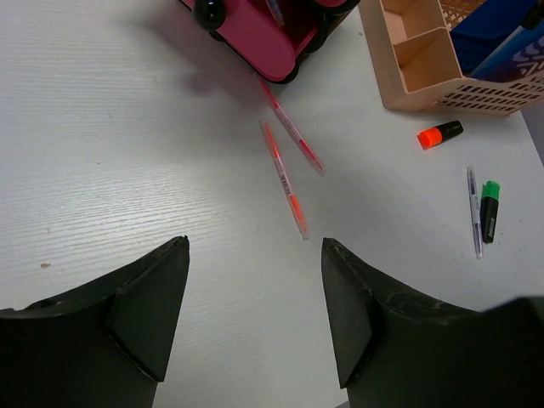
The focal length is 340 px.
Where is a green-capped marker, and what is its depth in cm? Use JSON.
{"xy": [491, 189], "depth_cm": 54.3}
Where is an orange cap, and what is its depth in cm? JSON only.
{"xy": [429, 138], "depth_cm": 51.0}
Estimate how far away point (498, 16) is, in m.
0.443
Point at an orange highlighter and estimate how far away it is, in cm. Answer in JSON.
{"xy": [267, 132], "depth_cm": 40.1}
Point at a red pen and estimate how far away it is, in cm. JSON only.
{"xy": [290, 127], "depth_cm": 41.4}
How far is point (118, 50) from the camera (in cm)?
35.3
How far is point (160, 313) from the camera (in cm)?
11.0
